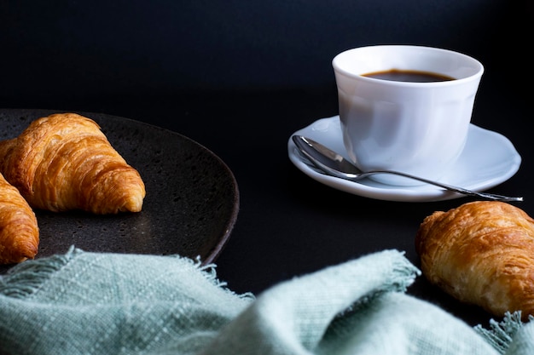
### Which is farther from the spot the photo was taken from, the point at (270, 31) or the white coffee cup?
the point at (270, 31)

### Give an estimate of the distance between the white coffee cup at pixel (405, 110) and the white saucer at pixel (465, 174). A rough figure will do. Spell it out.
six centimetres

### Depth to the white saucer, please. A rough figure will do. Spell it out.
seventy centimetres

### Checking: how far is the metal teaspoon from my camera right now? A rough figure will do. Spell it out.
seventy centimetres

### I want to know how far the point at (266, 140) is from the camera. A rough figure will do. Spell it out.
eighty centimetres

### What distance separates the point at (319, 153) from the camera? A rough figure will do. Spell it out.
seventy-two centimetres

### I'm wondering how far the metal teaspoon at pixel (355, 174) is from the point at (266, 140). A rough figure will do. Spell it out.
eleven centimetres

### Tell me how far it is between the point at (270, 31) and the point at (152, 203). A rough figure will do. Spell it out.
thirty-one centimetres

